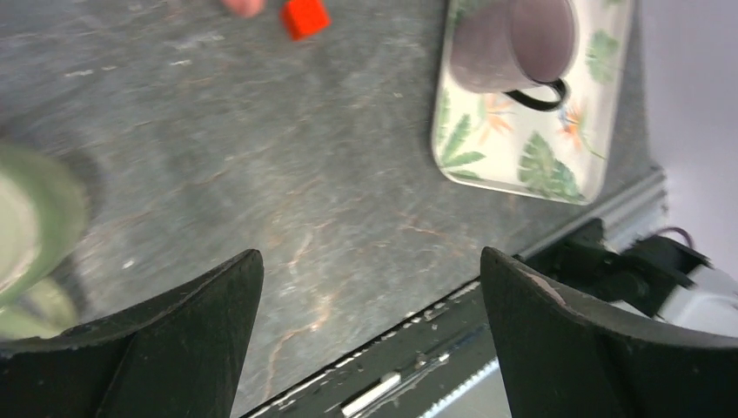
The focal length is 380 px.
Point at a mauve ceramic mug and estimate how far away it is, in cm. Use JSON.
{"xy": [500, 38], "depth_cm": 31.4}
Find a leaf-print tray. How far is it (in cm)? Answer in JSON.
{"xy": [511, 148], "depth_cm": 44.6}
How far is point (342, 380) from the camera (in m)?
0.369
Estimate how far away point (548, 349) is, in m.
0.092
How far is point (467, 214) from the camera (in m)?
0.429
